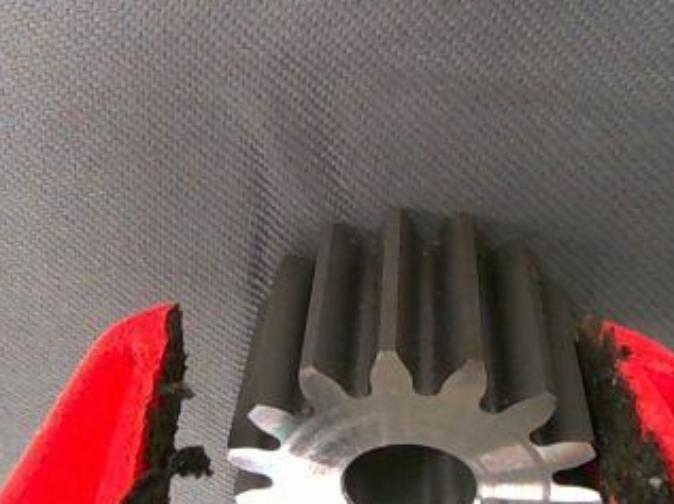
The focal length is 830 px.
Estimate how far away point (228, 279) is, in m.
0.115
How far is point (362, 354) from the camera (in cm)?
8.6
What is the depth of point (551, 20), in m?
0.091
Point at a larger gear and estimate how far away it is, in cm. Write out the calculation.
Location: (411, 415)
Edge pixels: (232, 433), (578, 375)
Span in the image = √((578 - 232)² + (433 - 375)²) = 351 px
Real span ≈ 3.6 cm
Distance = focal length · real span / span in the image = 830 · 3.6 / 351 = 8.5 cm
